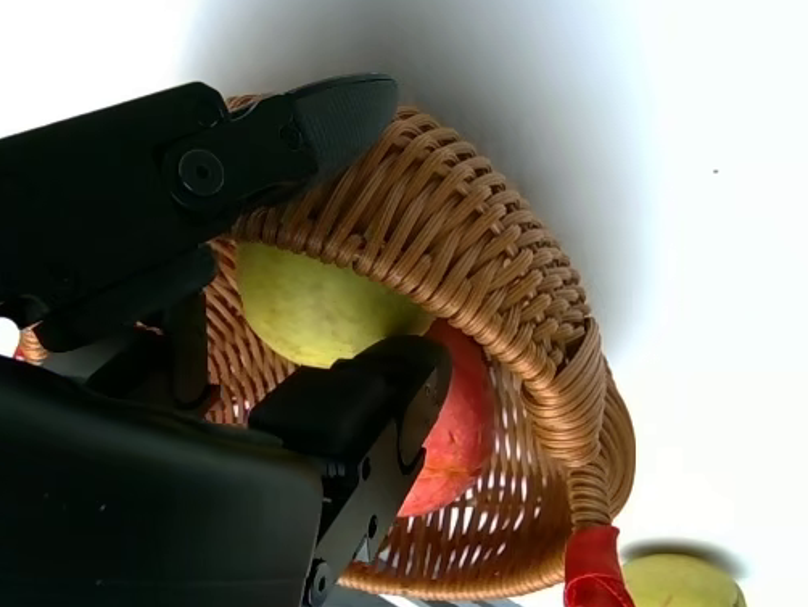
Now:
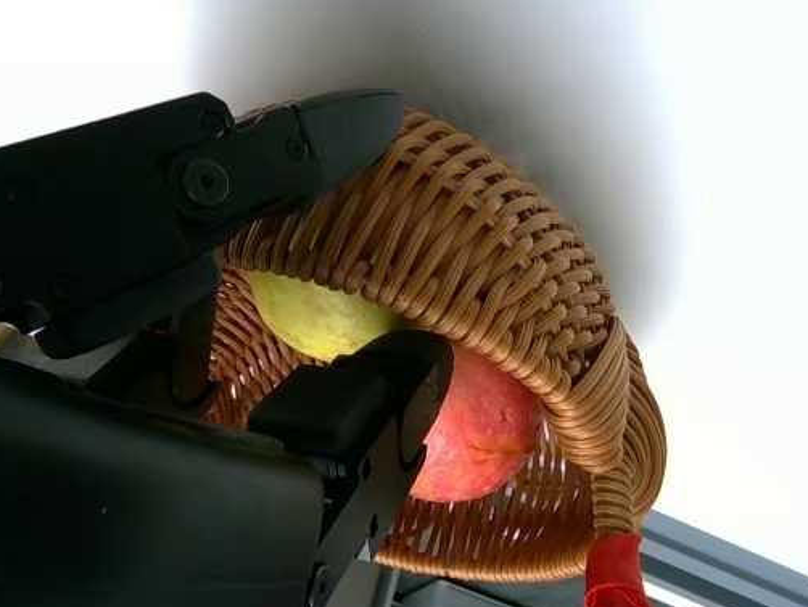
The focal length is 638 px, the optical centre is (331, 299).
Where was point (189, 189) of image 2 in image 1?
on the gripper
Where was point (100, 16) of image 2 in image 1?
[23, 5]
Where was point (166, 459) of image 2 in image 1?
on the gripper
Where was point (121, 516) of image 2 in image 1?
on the gripper
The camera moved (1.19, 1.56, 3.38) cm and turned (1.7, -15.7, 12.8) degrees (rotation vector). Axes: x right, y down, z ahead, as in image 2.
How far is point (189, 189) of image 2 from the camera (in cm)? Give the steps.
Match in image 1: it moves with the camera, so can't triangulate
Depth by eye ≈ 8.1 cm
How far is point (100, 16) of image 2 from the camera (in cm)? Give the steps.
Match in image 1: (23, 5)
Lens distortion: small
With the camera's turn undone = (23, 5) rotated by (-1.7, 15.7, -12.8) degrees = (171, 103)
Shift in y = 103 − 16 = 87 px
Pixels from centre = 103 − 299 = -196 px
Depth = (focal length × move down − pixels from centre × move ahead) / shift = (638 × 1.56 − (-196) × 3.38) / 87 = (995.28 − (-662.48)) / 87 = 1657.76 / 87 = 19.1 cm
